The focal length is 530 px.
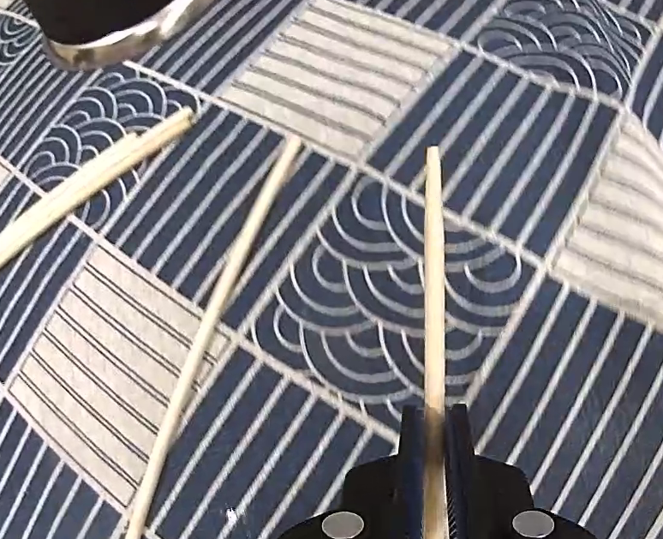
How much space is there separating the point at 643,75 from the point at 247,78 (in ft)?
0.562

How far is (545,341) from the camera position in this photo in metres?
0.158

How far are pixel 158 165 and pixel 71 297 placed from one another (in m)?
0.063

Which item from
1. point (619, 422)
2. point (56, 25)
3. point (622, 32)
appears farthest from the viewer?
point (56, 25)

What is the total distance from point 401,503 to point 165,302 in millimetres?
127

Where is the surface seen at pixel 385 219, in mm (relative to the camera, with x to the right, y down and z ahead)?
(19, -17, 181)

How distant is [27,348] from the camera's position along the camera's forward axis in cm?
18.7

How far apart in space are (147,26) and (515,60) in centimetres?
17.3

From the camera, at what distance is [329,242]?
7.15 inches

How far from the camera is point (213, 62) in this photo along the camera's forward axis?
22.2cm

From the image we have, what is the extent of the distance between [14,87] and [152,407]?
20.3 cm

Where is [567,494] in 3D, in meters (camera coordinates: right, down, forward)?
(0.070, 0.070, 0.140)

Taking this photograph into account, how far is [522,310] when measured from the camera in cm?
16.3

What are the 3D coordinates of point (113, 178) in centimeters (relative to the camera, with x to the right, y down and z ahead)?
(-9.2, -3.8, 20.7)

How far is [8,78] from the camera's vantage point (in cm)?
25.1

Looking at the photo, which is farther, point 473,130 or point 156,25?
point 156,25

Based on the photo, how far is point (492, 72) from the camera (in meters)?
0.198

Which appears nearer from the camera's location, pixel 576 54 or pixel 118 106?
pixel 576 54

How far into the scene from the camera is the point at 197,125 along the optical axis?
210 millimetres

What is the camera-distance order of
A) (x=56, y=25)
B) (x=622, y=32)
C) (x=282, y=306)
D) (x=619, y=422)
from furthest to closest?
(x=56, y=25) → (x=622, y=32) → (x=282, y=306) → (x=619, y=422)

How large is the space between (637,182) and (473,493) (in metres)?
0.145

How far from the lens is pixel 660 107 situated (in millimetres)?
182
